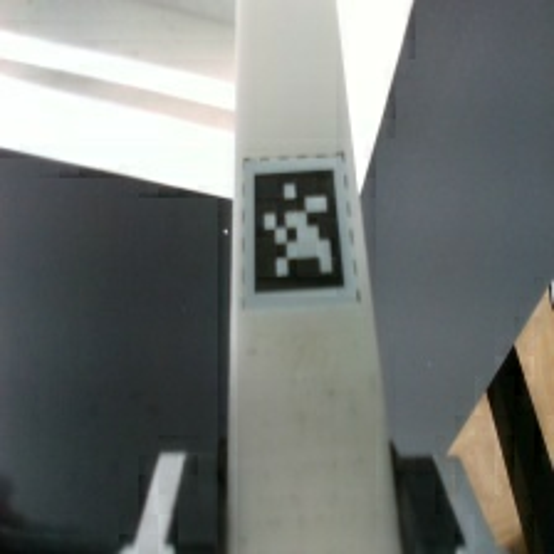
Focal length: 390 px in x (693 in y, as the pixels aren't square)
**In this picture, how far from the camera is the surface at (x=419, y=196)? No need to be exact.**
It's roughly 22 centimeters from the lens.

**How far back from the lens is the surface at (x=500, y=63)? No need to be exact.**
Close to 19 centimeters.

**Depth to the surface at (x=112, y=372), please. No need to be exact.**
Estimated at 28 centimeters.

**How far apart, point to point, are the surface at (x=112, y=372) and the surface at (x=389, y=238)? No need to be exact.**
approx 19 centimeters

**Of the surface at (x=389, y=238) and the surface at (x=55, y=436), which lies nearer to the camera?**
The closer one is the surface at (x=389, y=238).

